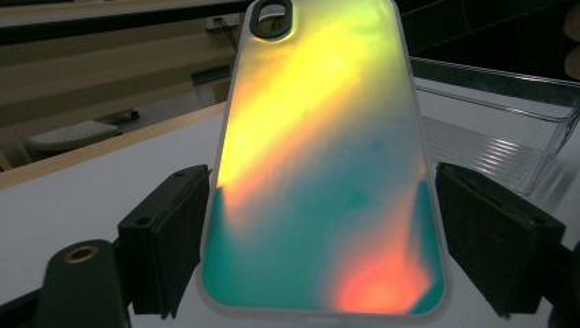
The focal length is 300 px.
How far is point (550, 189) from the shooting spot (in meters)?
0.260

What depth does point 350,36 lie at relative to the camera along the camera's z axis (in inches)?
5.50

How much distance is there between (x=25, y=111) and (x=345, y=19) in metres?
1.381

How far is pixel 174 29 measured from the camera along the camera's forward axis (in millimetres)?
1268

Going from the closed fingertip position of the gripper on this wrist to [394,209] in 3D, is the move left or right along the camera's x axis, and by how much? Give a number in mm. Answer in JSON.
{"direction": "right", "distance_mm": 22}

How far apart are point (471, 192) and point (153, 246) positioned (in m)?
0.080

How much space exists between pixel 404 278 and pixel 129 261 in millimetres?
71

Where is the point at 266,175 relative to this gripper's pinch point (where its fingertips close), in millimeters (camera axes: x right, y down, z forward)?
(-18, -3, -10)

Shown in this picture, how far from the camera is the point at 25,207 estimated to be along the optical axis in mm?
281

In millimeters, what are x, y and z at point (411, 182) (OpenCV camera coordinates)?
(38, 6, 92)

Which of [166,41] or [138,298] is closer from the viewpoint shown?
[138,298]

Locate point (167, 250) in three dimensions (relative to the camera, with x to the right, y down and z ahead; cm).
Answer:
(-2.9, 2.1, 7.0)

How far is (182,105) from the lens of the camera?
7.099ft

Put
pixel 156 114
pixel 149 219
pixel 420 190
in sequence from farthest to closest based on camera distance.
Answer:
pixel 156 114, pixel 420 190, pixel 149 219

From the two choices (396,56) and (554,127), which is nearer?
(396,56)

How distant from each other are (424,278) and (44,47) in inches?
54.81

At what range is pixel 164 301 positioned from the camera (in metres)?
0.071

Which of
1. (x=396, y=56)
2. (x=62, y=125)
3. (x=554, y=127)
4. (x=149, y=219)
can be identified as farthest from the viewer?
(x=62, y=125)

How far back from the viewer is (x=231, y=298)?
0.085 meters

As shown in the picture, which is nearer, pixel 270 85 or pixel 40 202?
pixel 270 85

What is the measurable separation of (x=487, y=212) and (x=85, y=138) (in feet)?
6.176

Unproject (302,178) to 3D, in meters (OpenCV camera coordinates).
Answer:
(0.004, 0.005, 0.101)

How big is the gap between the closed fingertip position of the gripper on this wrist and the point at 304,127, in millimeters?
22

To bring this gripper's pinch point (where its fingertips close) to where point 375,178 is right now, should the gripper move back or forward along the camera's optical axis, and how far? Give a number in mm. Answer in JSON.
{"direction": "back", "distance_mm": 18}

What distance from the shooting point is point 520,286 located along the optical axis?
0.066m

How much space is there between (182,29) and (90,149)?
1057 mm

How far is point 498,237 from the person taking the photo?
70 millimetres
